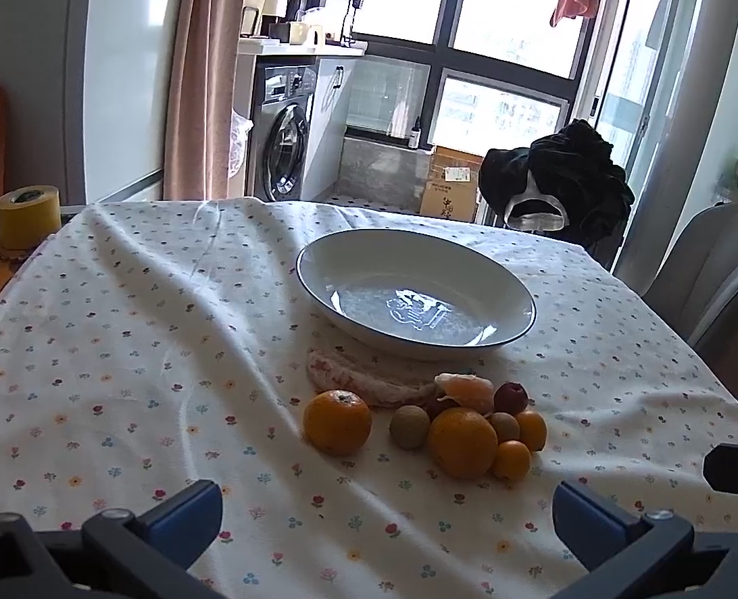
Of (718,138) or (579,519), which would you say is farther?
(718,138)

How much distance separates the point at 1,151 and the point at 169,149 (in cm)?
47.6

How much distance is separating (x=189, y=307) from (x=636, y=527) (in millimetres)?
359

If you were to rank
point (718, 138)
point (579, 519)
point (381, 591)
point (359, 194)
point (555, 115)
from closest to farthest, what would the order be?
point (579, 519)
point (381, 591)
point (718, 138)
point (555, 115)
point (359, 194)

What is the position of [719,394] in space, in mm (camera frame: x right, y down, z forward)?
(359, 87, 418)

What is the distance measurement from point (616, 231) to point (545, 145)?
32.7 centimetres

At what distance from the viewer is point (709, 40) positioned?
1.034m

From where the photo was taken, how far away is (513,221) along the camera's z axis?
4.518 ft

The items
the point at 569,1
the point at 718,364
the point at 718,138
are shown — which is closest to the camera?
the point at 718,364

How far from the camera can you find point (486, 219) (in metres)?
1.448

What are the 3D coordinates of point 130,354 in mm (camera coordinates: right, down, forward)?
(-174, 35, 335)

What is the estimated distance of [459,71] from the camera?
2.667m

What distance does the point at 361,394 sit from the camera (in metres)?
0.321

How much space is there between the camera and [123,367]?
32.0 cm

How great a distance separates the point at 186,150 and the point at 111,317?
39.96 inches

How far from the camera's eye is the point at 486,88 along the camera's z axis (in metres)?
2.724

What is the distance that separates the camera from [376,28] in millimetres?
2676

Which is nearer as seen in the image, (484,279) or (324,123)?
(484,279)

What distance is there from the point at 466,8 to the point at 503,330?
270.9 centimetres

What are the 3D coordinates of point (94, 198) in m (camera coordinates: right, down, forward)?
(-0.600, -0.237, 0.978)

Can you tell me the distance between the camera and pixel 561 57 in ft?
8.185

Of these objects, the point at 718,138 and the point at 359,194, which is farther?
the point at 359,194

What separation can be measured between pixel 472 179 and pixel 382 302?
227.8cm
